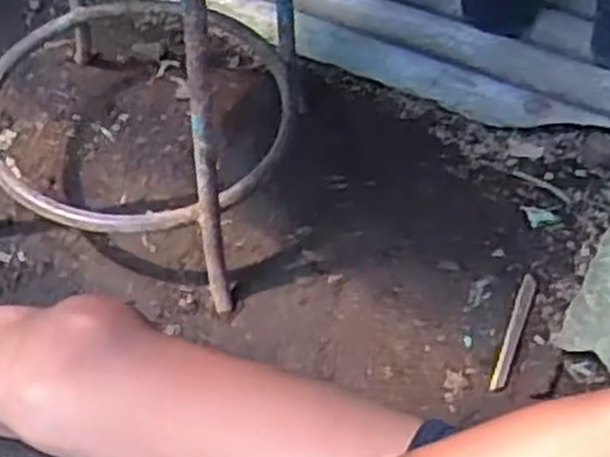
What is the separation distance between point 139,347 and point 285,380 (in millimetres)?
99

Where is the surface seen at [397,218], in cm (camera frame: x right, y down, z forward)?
(9.2, -1.1, 88.6)

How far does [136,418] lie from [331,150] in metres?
0.452

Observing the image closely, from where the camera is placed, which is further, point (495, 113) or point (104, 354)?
point (495, 113)

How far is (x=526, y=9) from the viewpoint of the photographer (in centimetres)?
101.4

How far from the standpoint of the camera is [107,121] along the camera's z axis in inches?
36.64

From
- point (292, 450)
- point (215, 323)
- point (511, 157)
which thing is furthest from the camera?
point (511, 157)

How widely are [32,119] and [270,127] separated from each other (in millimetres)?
260

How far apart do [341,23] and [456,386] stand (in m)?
0.454

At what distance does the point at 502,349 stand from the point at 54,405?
39.9 centimetres

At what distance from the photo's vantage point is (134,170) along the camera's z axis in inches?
35.58

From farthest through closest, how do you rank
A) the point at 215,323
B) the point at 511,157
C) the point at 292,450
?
the point at 511,157, the point at 215,323, the point at 292,450

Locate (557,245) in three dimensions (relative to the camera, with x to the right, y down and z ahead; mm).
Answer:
(238, 16, 857)

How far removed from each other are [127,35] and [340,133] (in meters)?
0.288

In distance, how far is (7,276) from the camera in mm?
819

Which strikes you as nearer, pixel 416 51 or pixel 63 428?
pixel 63 428

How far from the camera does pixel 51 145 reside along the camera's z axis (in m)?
0.910

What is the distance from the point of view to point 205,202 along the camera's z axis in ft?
2.359

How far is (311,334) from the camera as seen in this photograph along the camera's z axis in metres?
0.797

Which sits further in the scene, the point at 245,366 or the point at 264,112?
the point at 264,112

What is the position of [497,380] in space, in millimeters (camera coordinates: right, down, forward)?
(163, 129, 767)

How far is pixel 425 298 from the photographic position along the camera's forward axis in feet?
2.712

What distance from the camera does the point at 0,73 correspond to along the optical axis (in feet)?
2.763
